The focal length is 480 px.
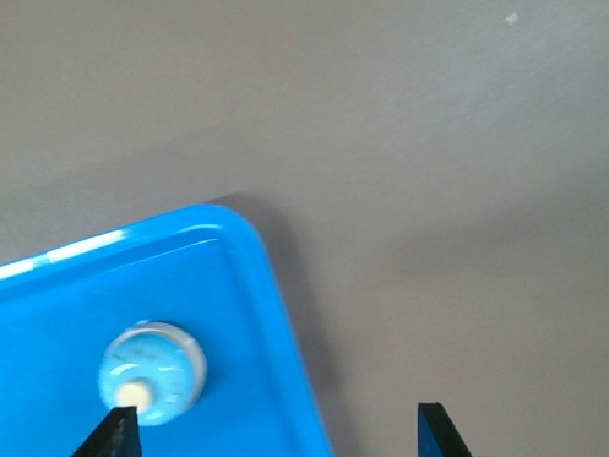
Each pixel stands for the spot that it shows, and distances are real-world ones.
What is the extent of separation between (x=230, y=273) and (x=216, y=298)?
1.9 cm

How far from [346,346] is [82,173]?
20.7 centimetres

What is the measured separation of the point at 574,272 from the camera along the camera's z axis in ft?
1.001

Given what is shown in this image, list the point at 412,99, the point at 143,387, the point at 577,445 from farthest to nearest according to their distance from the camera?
the point at 577,445, the point at 412,99, the point at 143,387

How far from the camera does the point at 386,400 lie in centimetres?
31.9

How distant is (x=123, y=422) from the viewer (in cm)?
13.5

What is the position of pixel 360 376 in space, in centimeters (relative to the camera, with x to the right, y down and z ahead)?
(3.8, 10.0, 31.7)

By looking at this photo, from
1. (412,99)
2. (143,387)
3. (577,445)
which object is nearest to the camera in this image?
(143,387)

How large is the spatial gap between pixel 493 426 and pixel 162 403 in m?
0.220

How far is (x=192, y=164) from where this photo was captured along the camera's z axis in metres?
0.306

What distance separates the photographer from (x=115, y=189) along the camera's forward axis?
0.309 m

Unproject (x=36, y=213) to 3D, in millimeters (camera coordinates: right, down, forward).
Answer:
(-177, -10, 313)

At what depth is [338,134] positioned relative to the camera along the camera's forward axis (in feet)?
0.986

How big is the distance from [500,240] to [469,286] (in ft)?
0.116

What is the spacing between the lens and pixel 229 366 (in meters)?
0.317

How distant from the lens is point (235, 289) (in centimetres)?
31.1

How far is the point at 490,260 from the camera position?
306mm

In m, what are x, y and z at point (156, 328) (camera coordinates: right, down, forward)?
(-0.096, 0.065, 0.305)

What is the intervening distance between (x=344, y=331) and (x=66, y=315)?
187mm

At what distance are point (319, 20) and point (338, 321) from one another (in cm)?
19.1

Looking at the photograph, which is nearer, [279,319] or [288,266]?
[279,319]

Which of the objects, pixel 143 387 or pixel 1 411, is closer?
pixel 143 387
